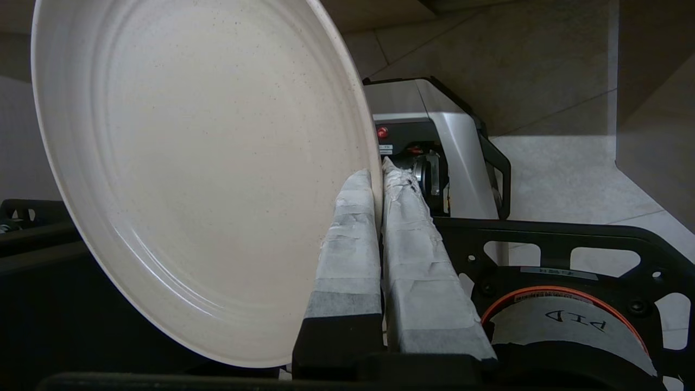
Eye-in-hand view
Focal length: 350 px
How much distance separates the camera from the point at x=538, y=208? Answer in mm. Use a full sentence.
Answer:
From where the picture was taken, the point at x=538, y=208 is about 1039 millimeters away.
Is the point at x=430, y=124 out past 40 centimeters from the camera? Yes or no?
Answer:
yes
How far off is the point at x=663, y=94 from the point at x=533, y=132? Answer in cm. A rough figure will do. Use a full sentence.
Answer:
The 3D distance between the point at x=533, y=132 and the point at x=663, y=94 comes to 43 centimeters.
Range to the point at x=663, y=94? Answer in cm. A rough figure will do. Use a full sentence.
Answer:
In camera coordinates, the point at x=663, y=94 has a depth of 56 centimeters.
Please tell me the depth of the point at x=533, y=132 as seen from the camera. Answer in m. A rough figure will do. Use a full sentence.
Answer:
In this image, the depth of the point at x=533, y=132 is roughly 0.98 meters.
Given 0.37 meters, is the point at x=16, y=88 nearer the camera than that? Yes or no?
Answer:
no
